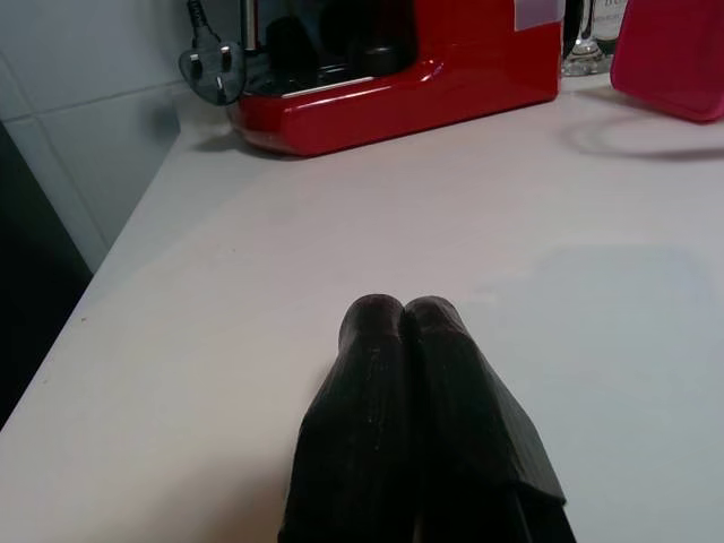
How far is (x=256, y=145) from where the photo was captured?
0.346 metres

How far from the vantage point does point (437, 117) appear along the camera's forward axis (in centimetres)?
32.6

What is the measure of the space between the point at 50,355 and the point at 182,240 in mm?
87

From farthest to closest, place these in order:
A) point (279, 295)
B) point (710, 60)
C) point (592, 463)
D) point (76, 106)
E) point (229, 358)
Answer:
point (76, 106) > point (710, 60) > point (279, 295) > point (229, 358) > point (592, 463)

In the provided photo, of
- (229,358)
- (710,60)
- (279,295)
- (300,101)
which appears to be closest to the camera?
(229,358)

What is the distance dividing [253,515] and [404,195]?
0.173 m

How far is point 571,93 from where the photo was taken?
348 mm

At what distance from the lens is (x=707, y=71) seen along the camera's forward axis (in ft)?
0.784

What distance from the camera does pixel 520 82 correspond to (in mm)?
328

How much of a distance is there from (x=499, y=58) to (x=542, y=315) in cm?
24.0

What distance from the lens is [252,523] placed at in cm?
10.2

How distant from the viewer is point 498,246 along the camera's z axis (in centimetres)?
18.1

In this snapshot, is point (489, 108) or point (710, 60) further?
point (489, 108)

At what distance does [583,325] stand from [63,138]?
21.48 inches

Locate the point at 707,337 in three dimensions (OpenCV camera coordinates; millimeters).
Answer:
(95, 17, 125)

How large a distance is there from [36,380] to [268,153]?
22.9 centimetres

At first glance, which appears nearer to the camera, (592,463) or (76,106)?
(592,463)

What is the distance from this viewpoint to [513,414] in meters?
0.068

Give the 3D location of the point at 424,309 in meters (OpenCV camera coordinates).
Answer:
(0.013, 0.007, 0.094)

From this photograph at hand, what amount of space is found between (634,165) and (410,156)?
0.125m

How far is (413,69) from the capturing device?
0.313 meters

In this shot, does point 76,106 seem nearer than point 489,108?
No

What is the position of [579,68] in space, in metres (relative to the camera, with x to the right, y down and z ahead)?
(0.188, -0.178, 0.391)
